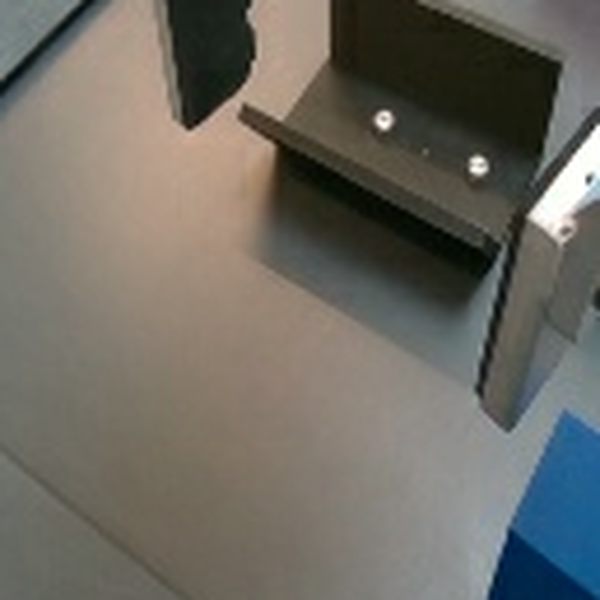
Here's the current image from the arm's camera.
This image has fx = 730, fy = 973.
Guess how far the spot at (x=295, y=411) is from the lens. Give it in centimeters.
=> approximately 30.0 cm
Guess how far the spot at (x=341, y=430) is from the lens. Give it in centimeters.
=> approximately 29.5 cm
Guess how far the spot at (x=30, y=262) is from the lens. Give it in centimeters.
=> approximately 34.7 cm
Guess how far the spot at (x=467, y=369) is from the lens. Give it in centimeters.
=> approximately 30.6 cm
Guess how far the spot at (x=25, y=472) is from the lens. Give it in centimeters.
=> approximately 28.1 cm
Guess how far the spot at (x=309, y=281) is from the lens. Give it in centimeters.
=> approximately 33.3 cm
